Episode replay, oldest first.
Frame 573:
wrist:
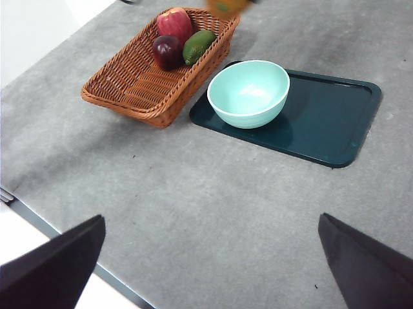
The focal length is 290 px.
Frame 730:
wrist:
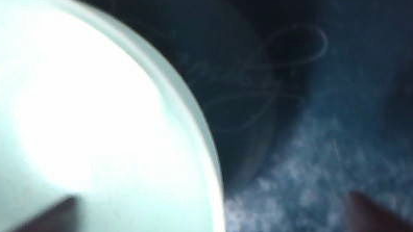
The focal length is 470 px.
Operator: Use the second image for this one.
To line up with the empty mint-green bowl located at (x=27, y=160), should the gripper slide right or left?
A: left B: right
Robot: A
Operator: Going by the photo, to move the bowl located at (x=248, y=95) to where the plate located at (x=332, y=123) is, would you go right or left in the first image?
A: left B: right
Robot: B
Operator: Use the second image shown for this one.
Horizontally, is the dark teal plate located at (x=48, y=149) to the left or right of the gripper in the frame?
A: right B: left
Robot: B
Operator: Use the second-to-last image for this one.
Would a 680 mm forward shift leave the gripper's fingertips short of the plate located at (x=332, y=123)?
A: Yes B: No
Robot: B
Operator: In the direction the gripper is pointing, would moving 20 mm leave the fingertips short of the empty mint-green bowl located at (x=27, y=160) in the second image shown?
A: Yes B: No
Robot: A
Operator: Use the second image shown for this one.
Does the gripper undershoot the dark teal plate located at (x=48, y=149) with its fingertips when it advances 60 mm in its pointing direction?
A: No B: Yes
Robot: A
